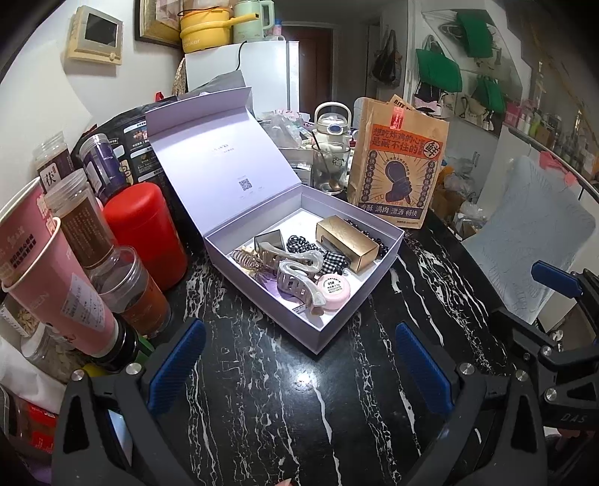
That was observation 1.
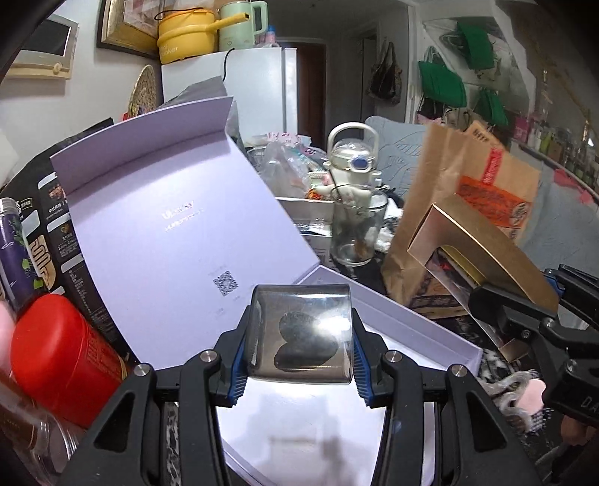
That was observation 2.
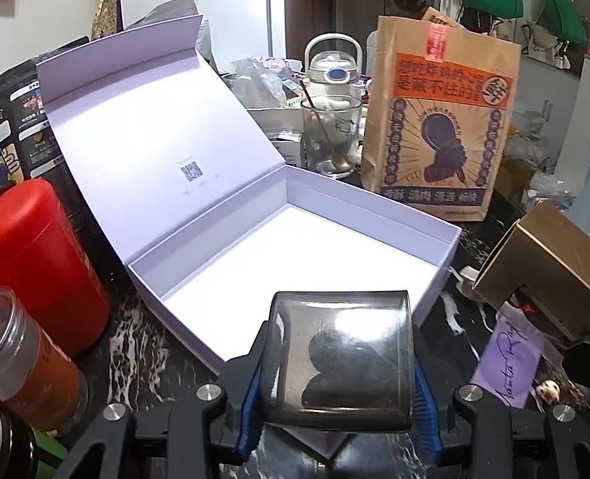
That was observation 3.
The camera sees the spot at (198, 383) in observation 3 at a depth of 23.9 centimetres.
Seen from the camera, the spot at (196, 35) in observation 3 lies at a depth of 36.8 centimetres.
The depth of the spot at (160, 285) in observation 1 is 30.5 centimetres.
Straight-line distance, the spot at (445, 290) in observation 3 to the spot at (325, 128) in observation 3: 31.2 centimetres.
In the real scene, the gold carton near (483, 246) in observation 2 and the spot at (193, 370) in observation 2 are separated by 13.5 centimetres, point to point.
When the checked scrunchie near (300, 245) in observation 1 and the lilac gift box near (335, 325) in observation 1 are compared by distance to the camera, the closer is the lilac gift box.
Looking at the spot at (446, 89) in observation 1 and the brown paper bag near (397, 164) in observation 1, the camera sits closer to the brown paper bag near (397, 164) in observation 1.
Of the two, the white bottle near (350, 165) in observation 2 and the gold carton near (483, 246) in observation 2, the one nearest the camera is the gold carton.
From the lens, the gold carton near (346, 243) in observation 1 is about 33.9 centimetres away.
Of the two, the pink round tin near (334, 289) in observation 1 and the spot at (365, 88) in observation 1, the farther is the spot at (365, 88) in observation 1.
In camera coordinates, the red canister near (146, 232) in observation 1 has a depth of 25.1 centimetres.
